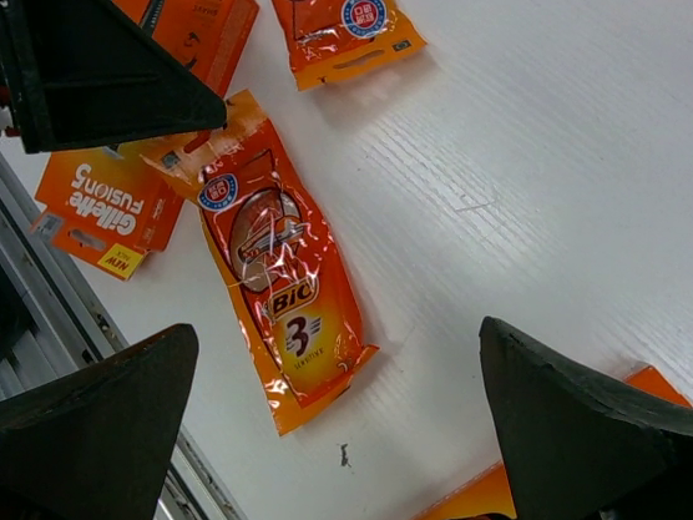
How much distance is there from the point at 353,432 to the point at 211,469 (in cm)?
9.3

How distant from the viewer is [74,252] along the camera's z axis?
31.7 centimetres

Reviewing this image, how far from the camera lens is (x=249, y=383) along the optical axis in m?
0.286

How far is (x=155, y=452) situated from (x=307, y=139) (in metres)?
0.213

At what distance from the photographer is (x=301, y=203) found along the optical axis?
0.275 meters

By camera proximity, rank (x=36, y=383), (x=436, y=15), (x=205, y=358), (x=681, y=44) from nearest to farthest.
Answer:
(x=681, y=44) → (x=436, y=15) → (x=205, y=358) → (x=36, y=383)

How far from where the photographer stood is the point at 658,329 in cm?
21.6

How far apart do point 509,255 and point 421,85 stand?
0.346 feet

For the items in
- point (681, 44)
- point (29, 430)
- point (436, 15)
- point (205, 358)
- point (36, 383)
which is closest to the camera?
point (29, 430)

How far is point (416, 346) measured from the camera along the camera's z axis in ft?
0.833

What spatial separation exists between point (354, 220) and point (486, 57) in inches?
4.37

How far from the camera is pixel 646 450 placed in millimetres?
63

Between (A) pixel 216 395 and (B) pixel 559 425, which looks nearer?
(B) pixel 559 425

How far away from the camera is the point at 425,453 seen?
24.5 centimetres

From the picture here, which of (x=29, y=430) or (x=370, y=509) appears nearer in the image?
(x=29, y=430)

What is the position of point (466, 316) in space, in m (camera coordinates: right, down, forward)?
(0.061, 0.028, 0.247)

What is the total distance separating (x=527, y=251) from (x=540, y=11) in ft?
0.412

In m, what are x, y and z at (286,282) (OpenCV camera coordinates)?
(-0.033, 0.012, 0.267)

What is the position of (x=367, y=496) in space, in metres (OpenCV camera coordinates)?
(0.011, 0.123, 0.252)

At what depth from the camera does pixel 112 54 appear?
0.196 meters

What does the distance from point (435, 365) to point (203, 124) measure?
0.532 feet

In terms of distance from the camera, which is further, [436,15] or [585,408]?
[436,15]

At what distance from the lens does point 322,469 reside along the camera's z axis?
264mm
